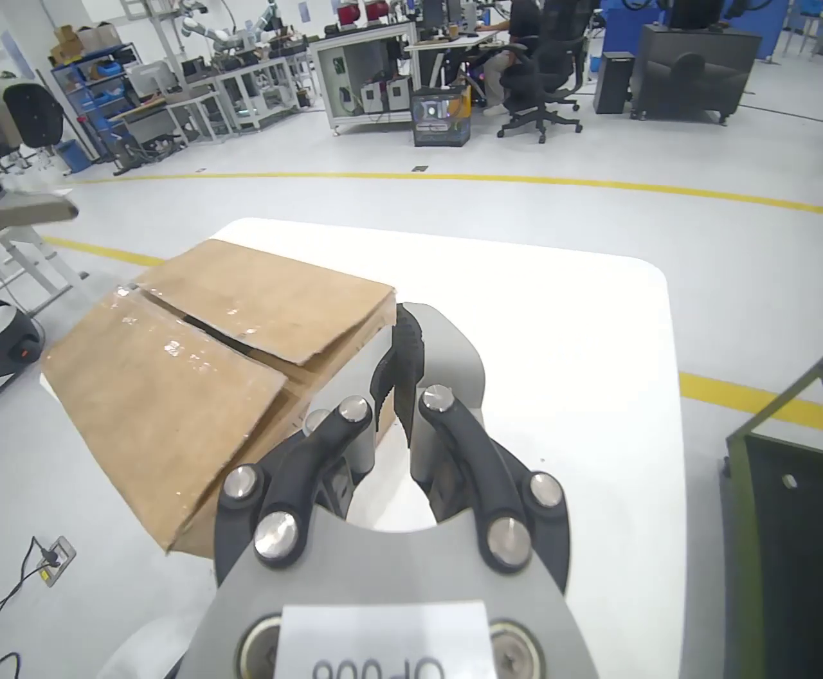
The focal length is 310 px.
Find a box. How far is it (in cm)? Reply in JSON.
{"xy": [184, 375], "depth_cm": 24.1}
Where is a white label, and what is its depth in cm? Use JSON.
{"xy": [421, 640], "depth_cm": 4.4}
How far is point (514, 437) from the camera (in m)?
0.333
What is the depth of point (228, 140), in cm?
413.4
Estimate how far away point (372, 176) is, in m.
2.394
